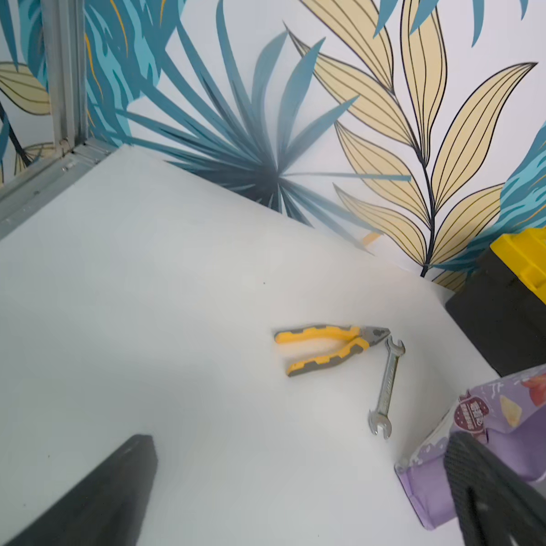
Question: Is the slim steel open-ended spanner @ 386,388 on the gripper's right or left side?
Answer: Right.

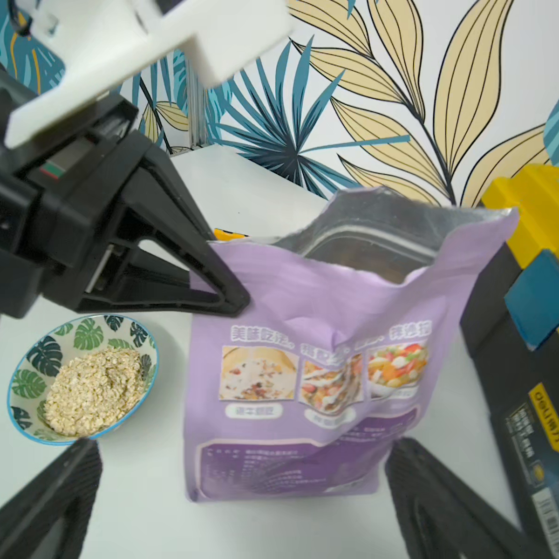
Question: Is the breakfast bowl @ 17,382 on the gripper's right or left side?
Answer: Left.

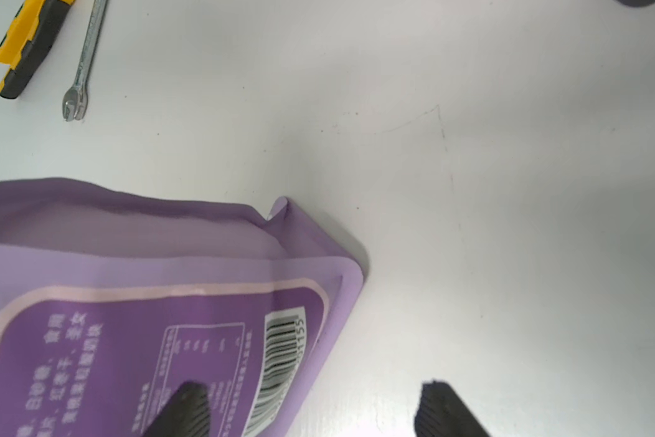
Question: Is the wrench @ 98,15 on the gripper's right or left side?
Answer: Left.

